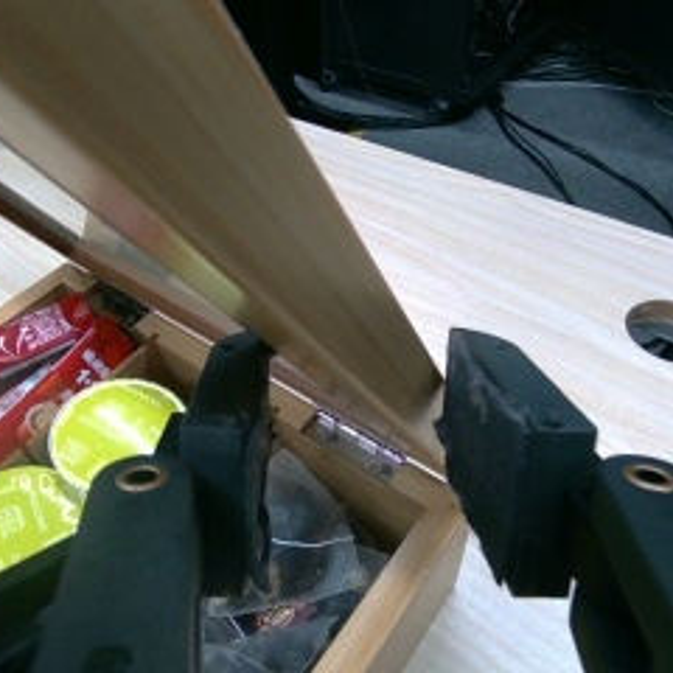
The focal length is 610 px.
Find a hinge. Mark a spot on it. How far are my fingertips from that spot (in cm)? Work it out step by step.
Where the fingertips would meet: at (352, 382), depth ≈ 11.2 cm
Hinge: at (337, 436), depth ≈ 22.3 cm
Forward = object depth − fingertip depth = 22.3 − 11.2 = 11.1 cm
Right of the fingertips ≈ 0.4 cm
Down from the fingertips ≈ 2.8 cm
Straight-line distance = √(forward² + right² + down²) = √(11.1² + 0.4² + 2.8²) = 11.5 cm
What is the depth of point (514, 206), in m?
0.433
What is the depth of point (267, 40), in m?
1.605
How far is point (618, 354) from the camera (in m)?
0.334
